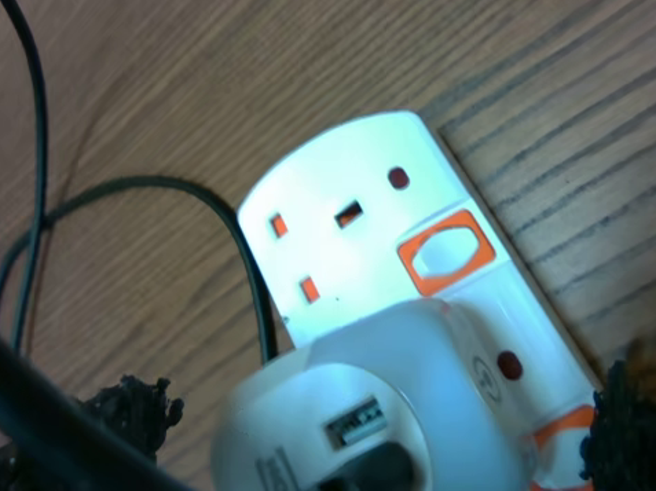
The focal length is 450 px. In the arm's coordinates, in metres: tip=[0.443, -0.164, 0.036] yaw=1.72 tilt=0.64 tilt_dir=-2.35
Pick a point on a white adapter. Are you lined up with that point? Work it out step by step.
White adapter: at (345, 407)
Spot straight below the gripper: (381, 405)
Gap right in the picture ≈ -0.002 m
Gap up in the picture ≈ 0.002 m
Picture right, in the arm's axes = (cos(yaw), sin(yaw)) = (cos(1.72), sin(1.72)) = (-0.149, 0.989)
Picture up, in the arm's axes = (-sin(yaw), cos(yaw)) = (-0.989, -0.149)
Move = gap right · picture right + gap up · picture up = -0.002 · (-0.149, 0.989) + 0.002 · (-0.989, -0.149) = (-0.002, -0.002) m
Target = tip + move = (0.443, -0.164) + (-0.002, -0.002) = (0.441, -0.166) m
Distance to move = √((-0.002)² + (-0.002)²) = 0.003 m
Lined up (within 0.02 m)? 0.003 < 0.02, so yes
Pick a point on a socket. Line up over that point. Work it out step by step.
Socket: at (358, 160)
Spot straight below the gripper: (381, 405)
Gap right in the picture ≈ -0.017 m
Gap up in the picture ≈ 0.059 m
Picture right, in the arm's axes = (cos(yaw), sin(yaw)) = (cos(1.72), sin(1.72)) = (-0.149, 0.989)
Picture up, in the arm's axes = (-sin(yaw), cos(yaw)) = (-0.989, -0.149)
Move = gap right · picture right + gap up · picture up = -0.017 · (-0.149, 0.989) + 0.059 · (-0.989, -0.149) = (-0.056, -0.026) m
Target = tip + move = (0.443, -0.164) + (-0.056, -0.026) = (0.387, -0.190) m
Distance to move = √((-0.056)² + (-0.026)²) = 0.062 m
Lined up already (within 0.02 m)? 0.062 ≥ 0.02, so no
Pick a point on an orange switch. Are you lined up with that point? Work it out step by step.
Orange switch: at (443, 257)
Spot straight below the gripper: (381, 405)
Gap right in the picture ≈ 0.007 m
Gap up in the picture ≈ 0.032 m
Picture right, in the arm's axes = (cos(yaw), sin(yaw)) = (cos(1.72), sin(1.72)) = (-0.149, 0.989)
Picture up, in the arm's axes = (-sin(yaw), cos(yaw)) = (-0.989, -0.149)
Move = gap right · picture right + gap up · picture up = 0.007 · (-0.149, 0.989) + 0.032 · (-0.989, -0.149) = (-0.033, 0.002) m
Target = tip + move = (0.443, -0.164) + (-0.033, 0.002) = (0.410, -0.162) m
Distance to move = √((-0.033)² + 0.002²) = 0.033 m
Lined up (within 0.02 m)? 0.033 ≥ 0.02, so no
